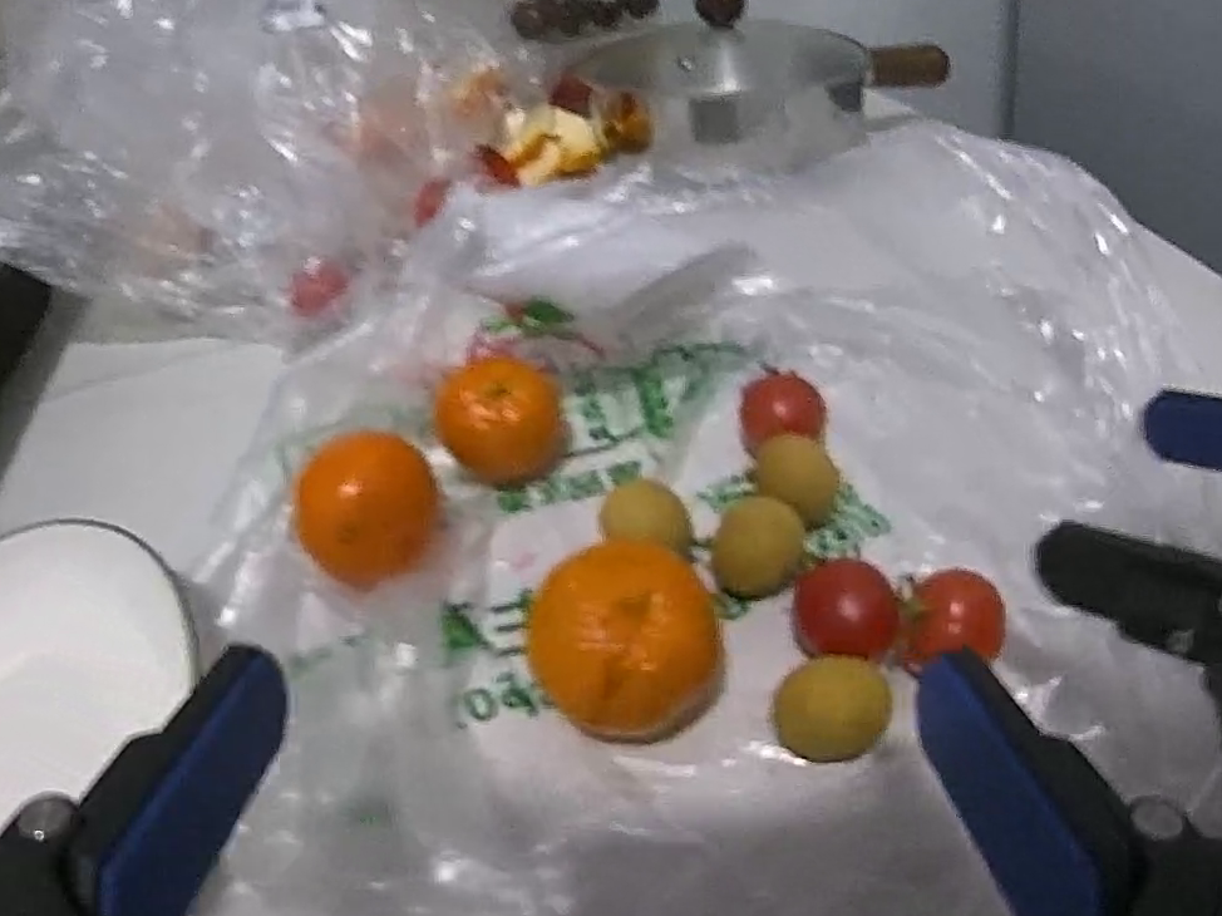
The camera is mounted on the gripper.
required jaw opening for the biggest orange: 43 millimetres.
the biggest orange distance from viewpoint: 158 millimetres.
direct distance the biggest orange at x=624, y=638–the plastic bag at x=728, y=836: 53 millimetres.
